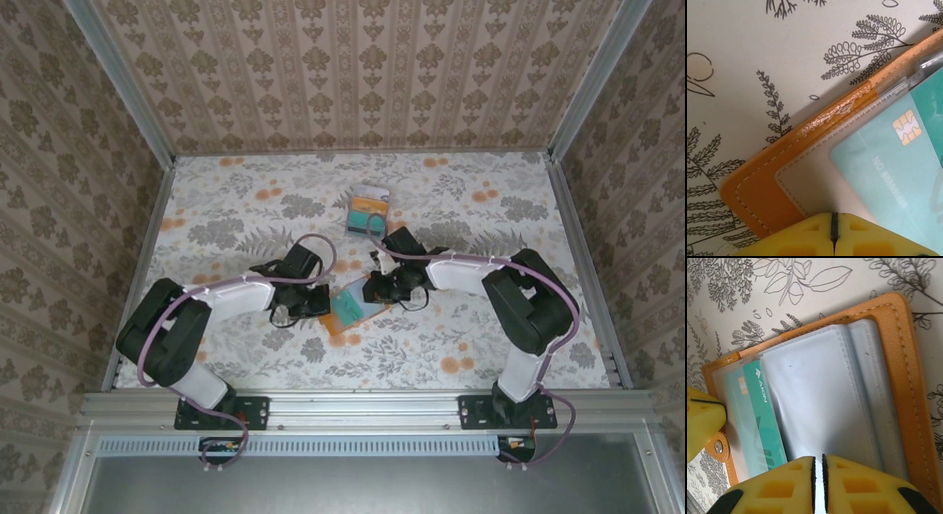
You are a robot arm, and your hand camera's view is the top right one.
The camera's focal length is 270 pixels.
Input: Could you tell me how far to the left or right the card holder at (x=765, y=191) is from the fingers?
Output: left: 2.1cm
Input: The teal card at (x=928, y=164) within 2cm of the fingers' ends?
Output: no
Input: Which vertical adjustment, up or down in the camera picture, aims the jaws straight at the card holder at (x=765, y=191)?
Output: up
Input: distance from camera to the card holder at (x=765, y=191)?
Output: 8.1cm
